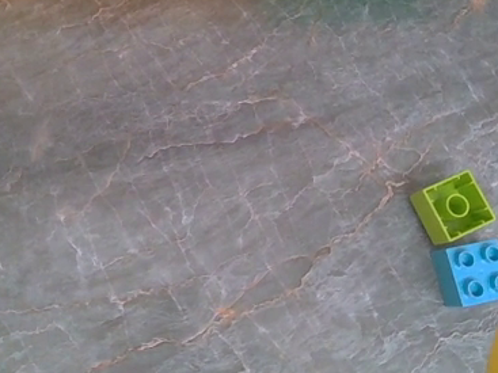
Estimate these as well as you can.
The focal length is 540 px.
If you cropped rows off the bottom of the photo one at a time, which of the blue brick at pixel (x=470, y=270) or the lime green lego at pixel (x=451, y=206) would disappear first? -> The blue brick.
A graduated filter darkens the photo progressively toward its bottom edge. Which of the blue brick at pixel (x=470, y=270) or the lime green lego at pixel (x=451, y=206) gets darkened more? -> The blue brick.
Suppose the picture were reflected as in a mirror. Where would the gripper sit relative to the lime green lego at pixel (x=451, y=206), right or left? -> Right.
